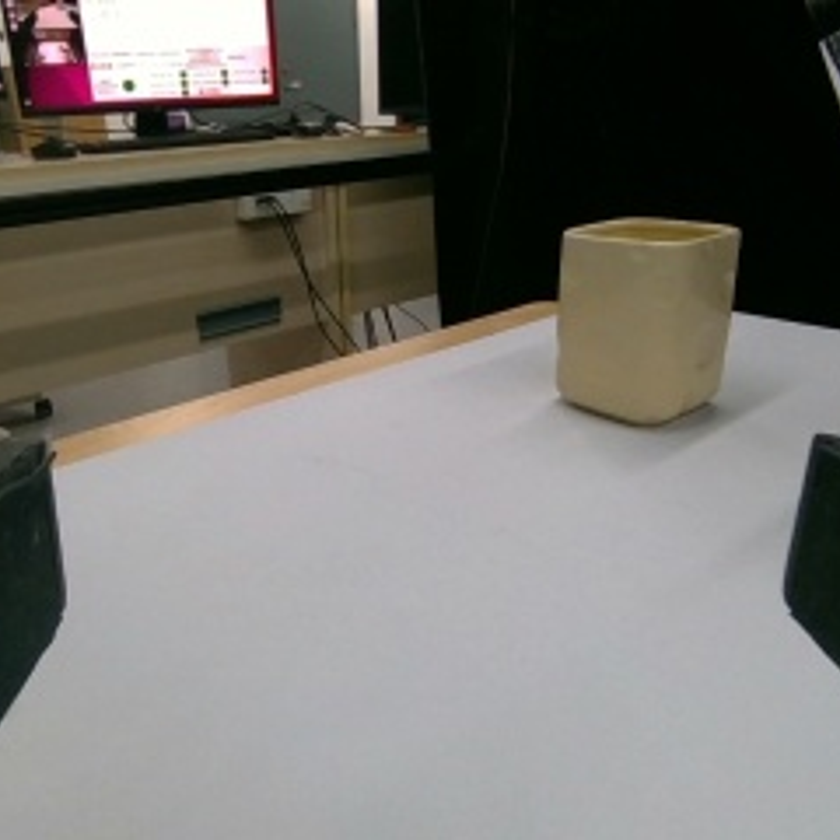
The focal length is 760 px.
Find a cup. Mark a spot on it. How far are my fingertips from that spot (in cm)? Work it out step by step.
Where the fingertips would meet: at (405, 470), depth ≈ 11.4 cm
Cup: at (645, 267), depth ≈ 41.6 cm
Forward = object depth - fingertip depth = 41.6 - 11.4 = 30.2 cm
Right of the fingertips ≈ 15.8 cm
Down from the fingertips ≈ -9.1 cm
Total distance = sqrt(forward^2 + right^2 + down^2) = sqrt(30.2^2 + 15.8^2 + (-9.1)^2) = 35.3 cm
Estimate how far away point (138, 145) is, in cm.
163.5
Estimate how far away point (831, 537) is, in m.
0.087
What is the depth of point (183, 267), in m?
1.558
